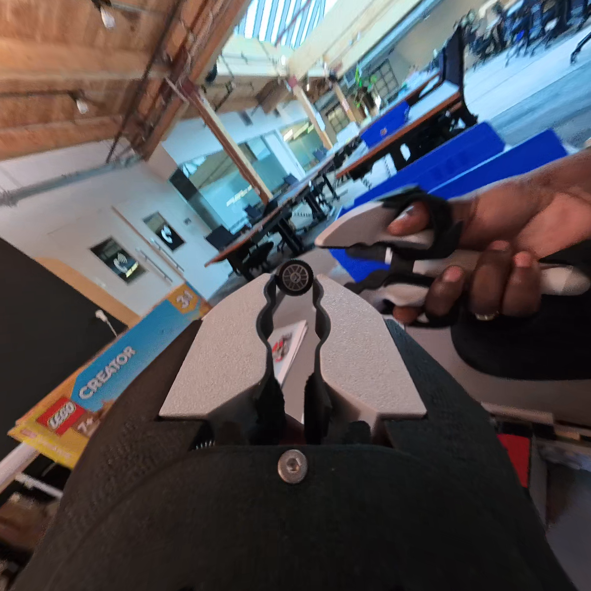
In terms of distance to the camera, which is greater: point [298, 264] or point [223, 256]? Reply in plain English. In terms of distance to the camera, between point [298, 264] and point [223, 256] the larger belongs to point [223, 256].
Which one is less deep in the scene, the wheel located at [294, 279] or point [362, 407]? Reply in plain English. Between point [362, 407] and the wheel located at [294, 279], the nearer to the camera turns out to be point [362, 407].
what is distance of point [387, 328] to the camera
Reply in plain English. The depth of point [387, 328] is 89 millimeters.
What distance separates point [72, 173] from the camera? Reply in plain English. Point [72, 173] appears at a camera distance of 3777 millimeters.
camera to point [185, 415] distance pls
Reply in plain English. The distance between the camera and point [185, 415] comes out to 62 millimeters.
